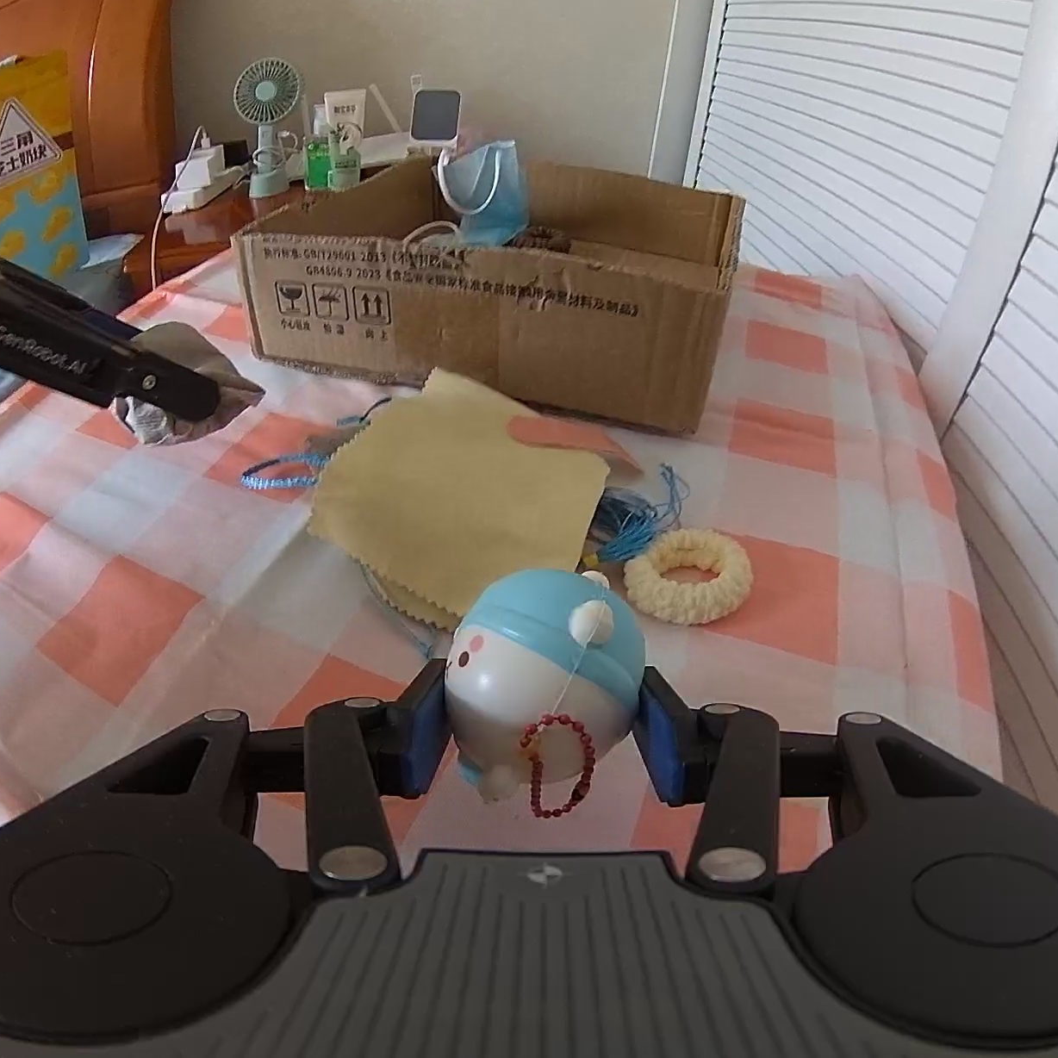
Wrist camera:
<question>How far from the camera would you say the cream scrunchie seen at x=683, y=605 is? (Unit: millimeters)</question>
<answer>The camera sees the cream scrunchie seen at x=683, y=605 at a depth of 211 millimeters.</answer>
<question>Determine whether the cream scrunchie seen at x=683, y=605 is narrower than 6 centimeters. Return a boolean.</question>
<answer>true</answer>
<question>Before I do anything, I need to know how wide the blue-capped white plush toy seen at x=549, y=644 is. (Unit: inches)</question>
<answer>The real width of the blue-capped white plush toy seen at x=549, y=644 is roughly 1.5 inches.</answer>
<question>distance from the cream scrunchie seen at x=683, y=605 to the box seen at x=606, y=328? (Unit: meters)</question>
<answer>The 3D distance between the cream scrunchie seen at x=683, y=605 and the box seen at x=606, y=328 comes to 0.126 meters.</answer>
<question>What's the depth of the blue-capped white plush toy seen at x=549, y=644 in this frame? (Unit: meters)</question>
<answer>Measured from the camera, the blue-capped white plush toy seen at x=549, y=644 is 0.122 meters away.</answer>
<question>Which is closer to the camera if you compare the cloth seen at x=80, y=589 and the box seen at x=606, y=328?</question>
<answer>Of the cloth seen at x=80, y=589 and the box seen at x=606, y=328, the shallower in depth is the cloth.</answer>
